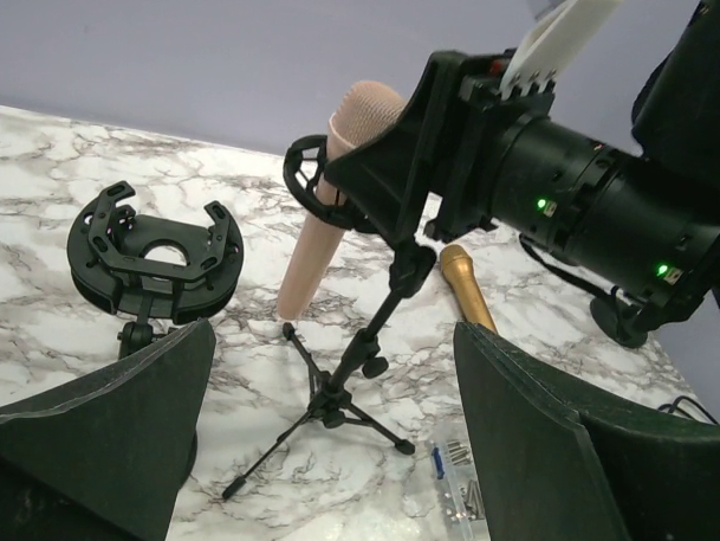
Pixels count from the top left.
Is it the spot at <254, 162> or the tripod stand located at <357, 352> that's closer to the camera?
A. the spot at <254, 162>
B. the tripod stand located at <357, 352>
B. the tripod stand located at <357, 352>

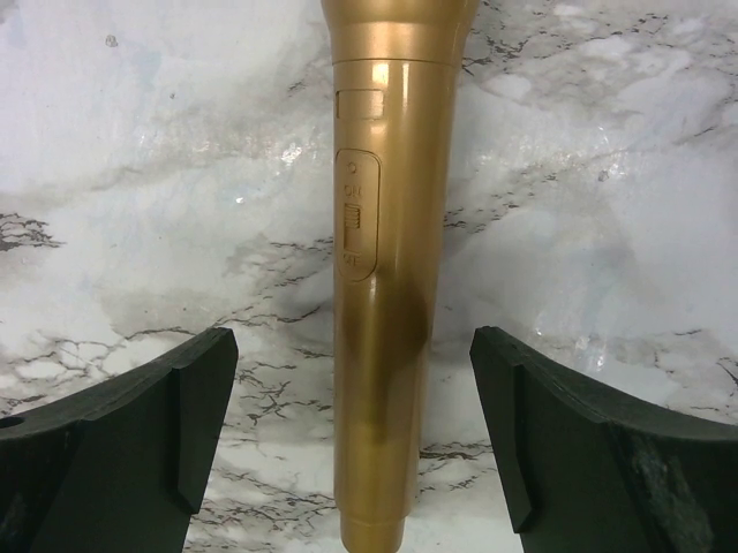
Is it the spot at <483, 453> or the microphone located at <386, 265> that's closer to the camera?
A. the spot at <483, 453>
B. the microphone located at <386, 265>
B. the microphone located at <386, 265>

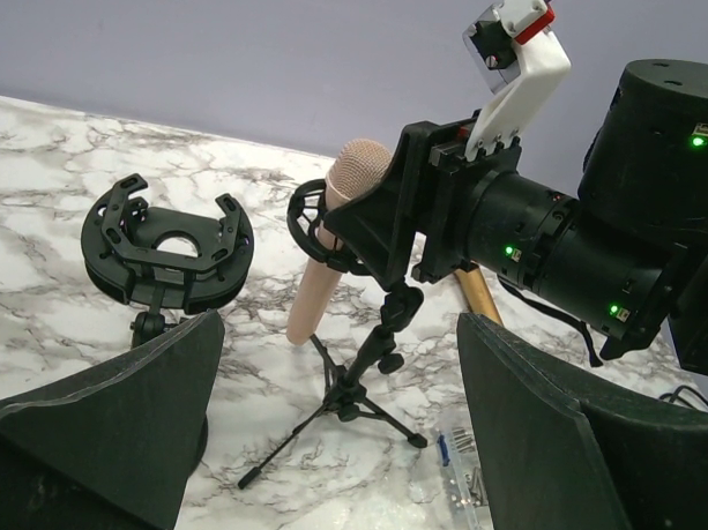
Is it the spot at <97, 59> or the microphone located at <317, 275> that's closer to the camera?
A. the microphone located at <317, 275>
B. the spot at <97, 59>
A. the microphone located at <317, 275>

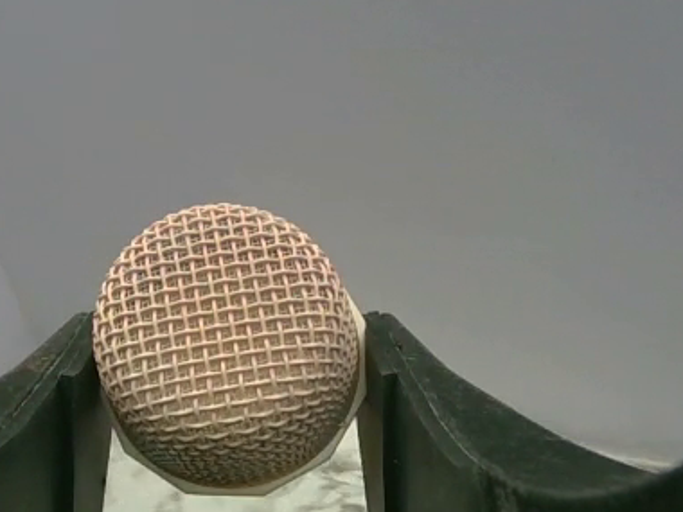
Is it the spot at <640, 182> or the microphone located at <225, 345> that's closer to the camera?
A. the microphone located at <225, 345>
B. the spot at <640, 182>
A. the microphone located at <225, 345>

